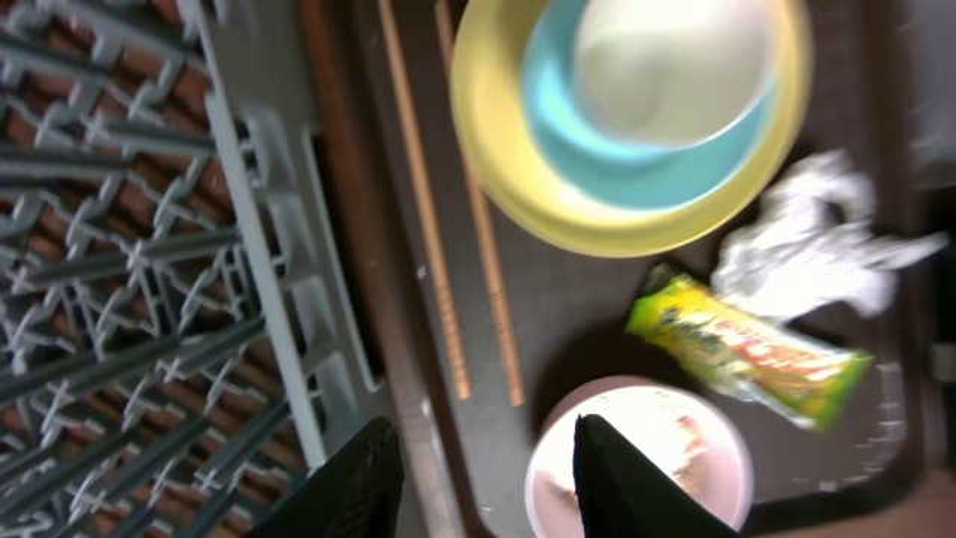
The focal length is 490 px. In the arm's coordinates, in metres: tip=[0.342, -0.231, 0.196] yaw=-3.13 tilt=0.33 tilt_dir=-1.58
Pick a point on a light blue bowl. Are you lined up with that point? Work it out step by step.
Light blue bowl: at (638, 177)
Going straight down, the gripper lands at: (478, 286)
Error right in the picture ≈ 0.087 m
Error up in the picture ≈ 0.064 m
Picture right, in the arm's axes = (cos(yaw), sin(yaw)) = (cos(-3.13), sin(-3.13)) = (-1.000, -0.012)
Picture up, in the arm's axes = (-sin(yaw), cos(yaw)) = (0.012, -1.000)
Move = error right * picture right + error up * picture up = 0.087 * (-1.000, -0.012) + 0.064 * (0.012, -1.000) = (-0.086, -0.065) m
New position = tip + move = (0.342, -0.231) + (-0.086, -0.065) = (0.256, -0.296) m
Length of the move = sqrt((-0.086)^2 + (-0.065)^2) = 0.108 m
Lined up (within 0.02 m)? 0.108 >= 0.02, so no
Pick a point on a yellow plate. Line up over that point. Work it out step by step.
Yellow plate: at (599, 230)
Going straight down, the gripper lands at: (478, 286)
Error right in the picture ≈ 0.069 m
Error up in the picture ≈ 0.034 m
Picture right, in the arm's axes = (cos(yaw), sin(yaw)) = (cos(-3.13), sin(-3.13)) = (-1.000, -0.012)
Picture up, in the arm's axes = (-sin(yaw), cos(yaw)) = (0.012, -1.000)
Move = error right * picture right + error up * picture up = 0.069 * (-1.000, -0.012) + 0.034 * (0.012, -1.000) = (-0.069, -0.035) m
New position = tip + move = (0.342, -0.231) + (-0.069, -0.035) = (0.273, -0.266) m
Length of the move = sqrt((-0.069)^2 + (-0.035)^2) = 0.077 m
Lined up before moving (within 0.02 m)? 0.077 >= 0.02, so no
